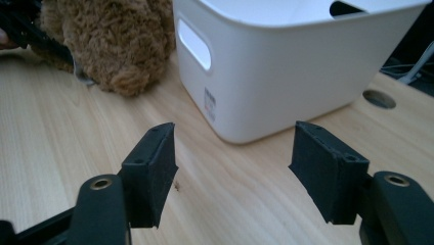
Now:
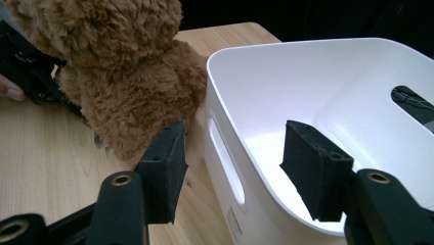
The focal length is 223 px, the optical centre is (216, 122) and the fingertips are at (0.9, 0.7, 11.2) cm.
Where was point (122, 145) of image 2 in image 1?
[105, 67]
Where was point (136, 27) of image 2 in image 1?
out of view
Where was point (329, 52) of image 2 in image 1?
out of view
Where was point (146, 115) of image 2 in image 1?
[123, 33]
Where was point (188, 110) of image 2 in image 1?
[161, 38]
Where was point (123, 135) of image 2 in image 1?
[104, 54]
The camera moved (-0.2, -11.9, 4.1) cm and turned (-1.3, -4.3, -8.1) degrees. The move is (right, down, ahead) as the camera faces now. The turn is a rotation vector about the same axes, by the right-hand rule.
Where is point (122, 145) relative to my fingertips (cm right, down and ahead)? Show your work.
Same point in image 1: (105, 67)
Lens distortion: small
Corrected for the turn = (105, 67) rotated by (1.3, 4.3, 8.1) degrees = (133, 50)
Parallax in y = 50 - 145 = -95 px
Pixels from centre = 50 - 122 = -72 px
Depth = (focal length * move down - pixels from centre * move ahead) / parallax = (223 * (-11.9) - (-72) * 4.1) / (-95) = (-2653.7 - (-295.2)) / (-95) = -2358.5 / (-95) = 24.8 cm
Right of the camera = (x - centre x) * depth / focal length = (122 - 216) * 24.8 / 223 = -10.5 cm
Down from the camera = (y - centre y) * depth / focal length = (145 - 122) * 24.8 / 223 = 2.6 cm
From the fingertips = (right, down, depth) - fingertips = (-10.5, 2.6, 24.8) - (0.9, 0.7, 11.2) = (-11.4, 1.9, 13.6) cm
Between the fingers? no
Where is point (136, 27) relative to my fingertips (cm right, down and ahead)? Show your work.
Same point in image 1: out of view, so can't triangulate
Depth by eye: about 18.7 cm
Right of the camera = (x - centre x) * depth / focal length = (136 - 216) * 18.7 / 223 = -6.7 cm
Down from the camera = (y - centre y) * depth / focal length = (27 - 122) * 18.7 / 223 = -8.0 cm
From the fingertips = (right, down, depth) - fingertips = (-6.7, -8.0, 18.7) - (0.9, 0.7, 11.2) = (-7.6, -8.7, 7.5) cm
Between the fingers? no
